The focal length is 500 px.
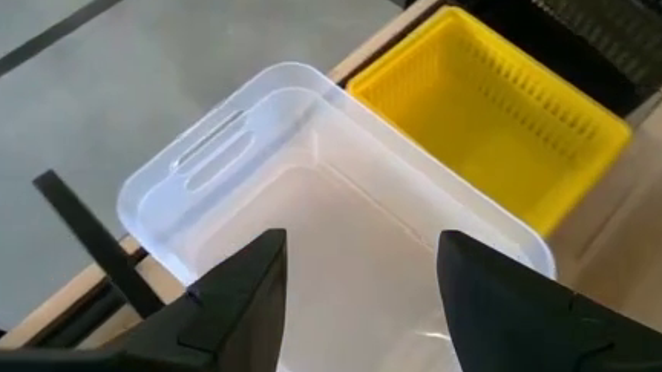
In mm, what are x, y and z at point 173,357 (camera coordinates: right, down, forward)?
(-18, 19, 57)

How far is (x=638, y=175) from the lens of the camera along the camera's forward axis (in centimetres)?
43.4

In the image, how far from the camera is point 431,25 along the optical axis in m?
0.39

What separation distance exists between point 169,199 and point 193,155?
3.9cm

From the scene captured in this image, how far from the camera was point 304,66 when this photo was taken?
31.1cm

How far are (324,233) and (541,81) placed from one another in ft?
0.65

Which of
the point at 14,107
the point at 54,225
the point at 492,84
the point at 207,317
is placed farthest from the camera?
the point at 14,107

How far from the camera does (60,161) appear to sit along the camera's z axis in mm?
1475

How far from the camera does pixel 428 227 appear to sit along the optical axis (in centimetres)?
36.6

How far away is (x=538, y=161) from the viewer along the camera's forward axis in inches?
15.61

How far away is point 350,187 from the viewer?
38.5cm

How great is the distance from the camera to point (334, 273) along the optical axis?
0.36 meters

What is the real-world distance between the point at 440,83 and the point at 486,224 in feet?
0.55

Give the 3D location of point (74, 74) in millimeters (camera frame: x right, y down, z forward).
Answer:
(-856, -373, 1626)

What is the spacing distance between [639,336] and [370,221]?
0.31m

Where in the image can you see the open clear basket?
(293, 219)

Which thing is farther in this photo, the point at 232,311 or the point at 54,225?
the point at 54,225

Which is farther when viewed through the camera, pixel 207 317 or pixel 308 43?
pixel 308 43
